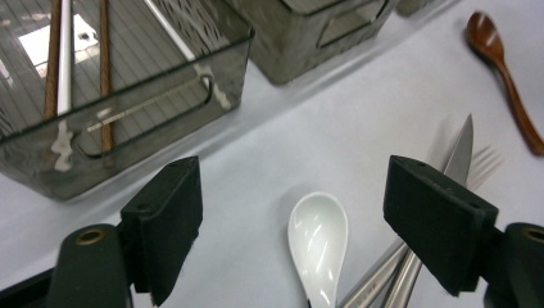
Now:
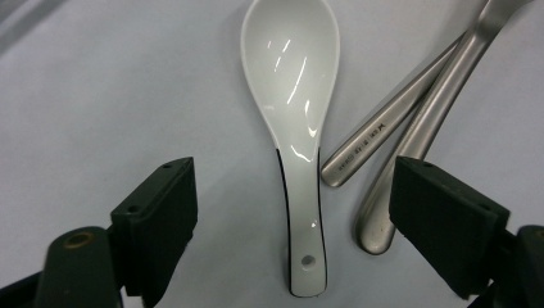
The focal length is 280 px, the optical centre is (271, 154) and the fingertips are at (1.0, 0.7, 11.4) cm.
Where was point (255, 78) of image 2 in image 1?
[297, 251]
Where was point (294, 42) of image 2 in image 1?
[322, 229]
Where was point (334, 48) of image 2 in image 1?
[343, 229]
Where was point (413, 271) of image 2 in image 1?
out of view
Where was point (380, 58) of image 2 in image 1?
[370, 236]
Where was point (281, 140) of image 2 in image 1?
[311, 293]
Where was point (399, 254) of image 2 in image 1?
out of view
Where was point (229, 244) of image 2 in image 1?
out of view
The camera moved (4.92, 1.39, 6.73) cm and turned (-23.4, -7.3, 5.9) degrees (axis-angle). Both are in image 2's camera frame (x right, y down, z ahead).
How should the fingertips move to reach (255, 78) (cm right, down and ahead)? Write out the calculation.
In image 1: (297, 251)
Lens distortion: small
Corrected for the turn = (297, 251) rotated by (23.4, 7.3, -5.9) degrees = (336, 129)
Shift in x = 336 - 255 = 81 px
Pixels from centre = 336 - 271 = 65 px
Depth = (focal length × move right - pixels from centre × move ahead) / shift = (280 × 4.92 - 65 × 6.73) / 81 = (1377.6 - 437.45) / 81 = 940.15 / 81 = 11.6 cm
Right of the camera = (x - centre x) × depth / focal length = (255 - 271) × 11.6 / 280 = -0.7 cm
Down from the camera = (y - centre y) × depth / focal length = (78 - 154) × 11.6 / 280 = -3.1 cm
Offset = (right, down, depth) - fingertips = (-0.7, -3.1, 11.6) - (1.0, 0.7, 11.4) = (-1.7, -3.8, 0.2) cm
Between the fingers? no
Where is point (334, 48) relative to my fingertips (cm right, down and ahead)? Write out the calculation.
In image 1: (343, 229)
Lens distortion: small
Corrected for the turn = (343, 229) rotated by (23.4, 7.3, -5.9) degrees = (383, 103)
Shift in y = 103 - 48 = 55 px
Pixels from centre = 103 - 154 = -51 px
Depth = (focal length × move down - pixels from centre × move ahead) / shift = (280 × 1.39 - (-51) × 6.73) / 55 = (389.2 - (-343.23)) / 55 = 732.43 / 55 = 13.3 cm
Right of the camera = (x - centre x) × depth / focal length = (334 - 271) × 13.3 / 280 = 3.0 cm
Down from the camera = (y - centre y) × depth / focal length = (48 - 154) × 13.3 / 280 = -5.0 cm
Offset = (right, down, depth) - fingertips = (3.0, -5.0, 13.3) - (1.0, 0.7, 11.4) = (2.0, -5.7, 1.9) cm
Between the fingers? no
